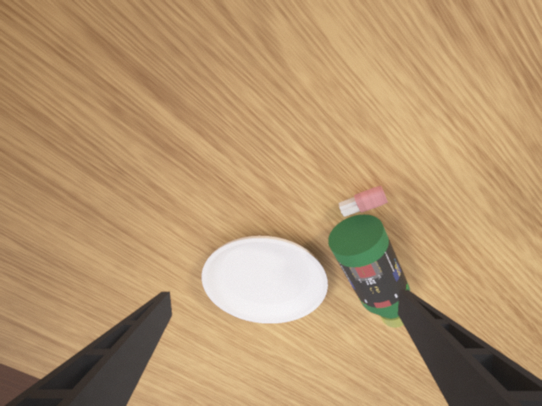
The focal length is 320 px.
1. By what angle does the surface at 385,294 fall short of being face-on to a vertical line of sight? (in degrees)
10°
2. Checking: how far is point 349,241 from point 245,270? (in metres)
0.126 metres
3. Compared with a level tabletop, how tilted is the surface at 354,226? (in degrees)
90°
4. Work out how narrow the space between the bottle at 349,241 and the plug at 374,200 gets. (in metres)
0.007 metres
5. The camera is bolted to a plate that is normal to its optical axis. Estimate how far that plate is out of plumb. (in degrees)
55°
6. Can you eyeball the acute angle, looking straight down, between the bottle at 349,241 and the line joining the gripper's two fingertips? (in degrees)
64°
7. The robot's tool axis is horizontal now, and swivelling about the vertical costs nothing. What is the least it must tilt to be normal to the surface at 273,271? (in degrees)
90°
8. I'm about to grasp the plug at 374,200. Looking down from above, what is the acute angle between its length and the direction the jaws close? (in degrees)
27°
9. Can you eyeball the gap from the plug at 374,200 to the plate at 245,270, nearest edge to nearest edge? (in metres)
0.050 metres
